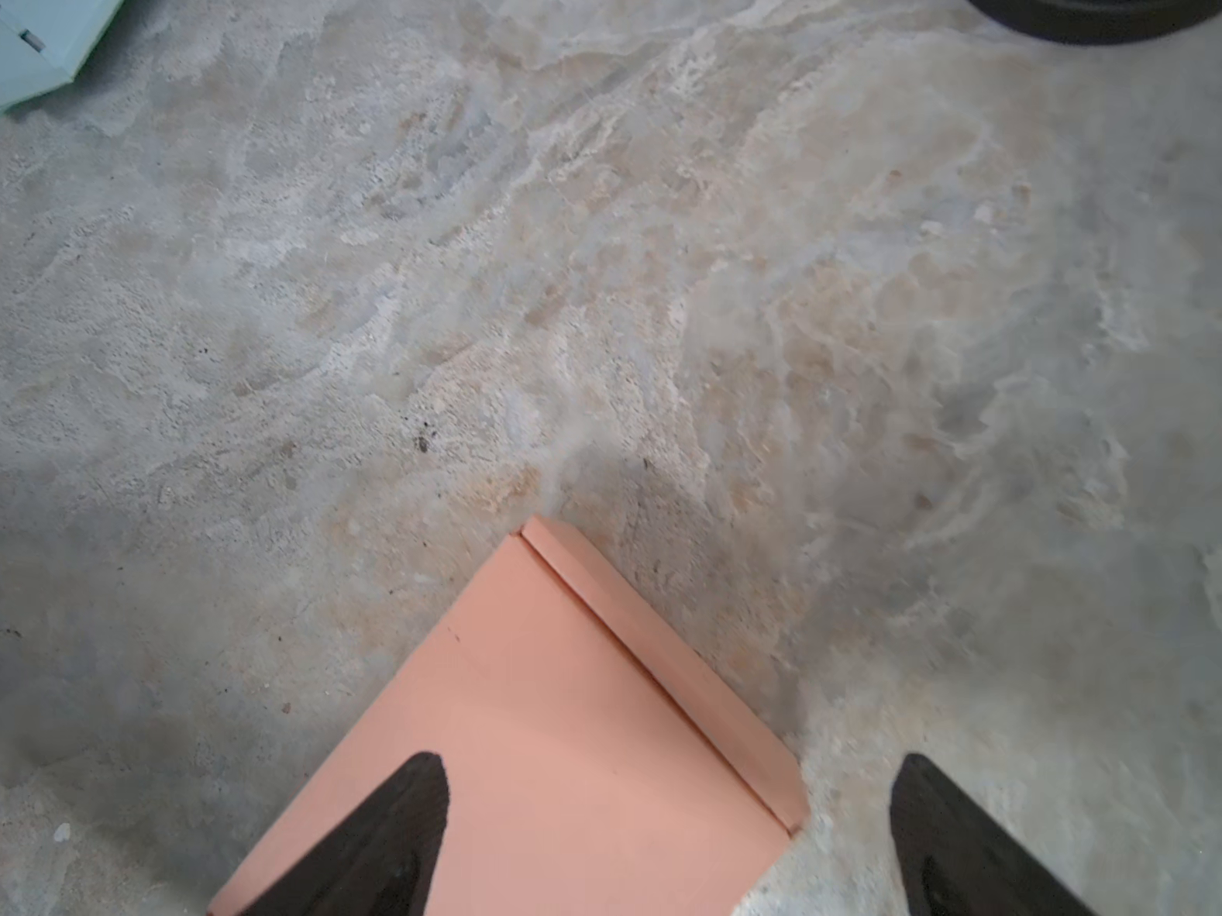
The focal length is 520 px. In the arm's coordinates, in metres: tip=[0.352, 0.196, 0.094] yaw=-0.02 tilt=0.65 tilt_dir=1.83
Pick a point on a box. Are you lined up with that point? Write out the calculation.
Box: at (552, 735)
Going straight down, the gripper lands at: (683, 722)
Error right in the image: about -0.036 m
Error up in the image: about -0.005 m
Image right, in the arm's axes = (cos(yaw), sin(yaw)) = (cos(-0.02), sin(-0.02)) = (1.000, -0.020)
Image up, in the arm's axes = (-sin(yaw), cos(yaw)) = (0.020, 1.000)
Move = error right * image right + error up * image up = -0.036 * (1.000, -0.020) + (-0.005) * (0.020, 1.000) = (-0.036, -0.004) m
Target = tip + move = (0.352, 0.196) + (-0.036, -0.004) = (0.316, 0.192) m
Distance to move = sqrt((-0.036)^2 + (-0.004)^2) = 0.036 m
Lined up (within 0.02 m)? 0.036 >= 0.02, so no
